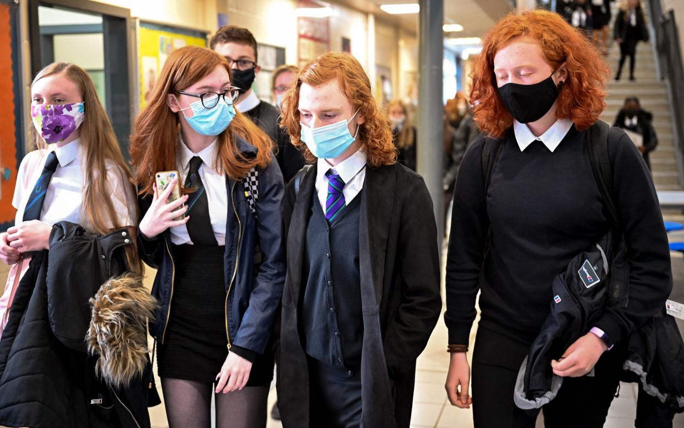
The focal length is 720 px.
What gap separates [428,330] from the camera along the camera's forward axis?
2121 mm

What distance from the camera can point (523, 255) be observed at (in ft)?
6.88

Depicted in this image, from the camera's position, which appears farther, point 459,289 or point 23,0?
point 23,0

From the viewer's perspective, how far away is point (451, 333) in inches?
88.3

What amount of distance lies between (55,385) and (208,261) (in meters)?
0.60

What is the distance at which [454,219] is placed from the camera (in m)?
2.26

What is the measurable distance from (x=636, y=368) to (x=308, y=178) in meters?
1.10

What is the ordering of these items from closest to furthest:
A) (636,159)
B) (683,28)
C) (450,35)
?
(636,159) < (683,28) < (450,35)

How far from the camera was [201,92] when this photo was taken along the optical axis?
238 centimetres

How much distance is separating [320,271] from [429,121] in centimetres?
483

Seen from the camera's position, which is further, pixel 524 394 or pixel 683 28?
pixel 683 28

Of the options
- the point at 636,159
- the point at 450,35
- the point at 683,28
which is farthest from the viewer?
the point at 450,35

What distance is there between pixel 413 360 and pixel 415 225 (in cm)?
40

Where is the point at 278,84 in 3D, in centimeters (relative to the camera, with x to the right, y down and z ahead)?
(-47, -96, 533)

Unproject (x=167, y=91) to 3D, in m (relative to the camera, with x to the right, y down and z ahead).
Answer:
(-0.58, -0.41, 2.40)

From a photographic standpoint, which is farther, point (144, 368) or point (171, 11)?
point (171, 11)

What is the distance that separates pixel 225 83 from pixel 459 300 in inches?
41.5

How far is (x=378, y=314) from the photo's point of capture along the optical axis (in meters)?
2.04

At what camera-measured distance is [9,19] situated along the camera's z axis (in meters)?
4.91

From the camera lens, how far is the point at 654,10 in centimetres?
1280

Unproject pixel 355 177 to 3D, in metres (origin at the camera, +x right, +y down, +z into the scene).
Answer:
(0.04, -0.11, 2.20)

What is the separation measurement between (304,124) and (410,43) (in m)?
18.4

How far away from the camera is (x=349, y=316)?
6.98 ft
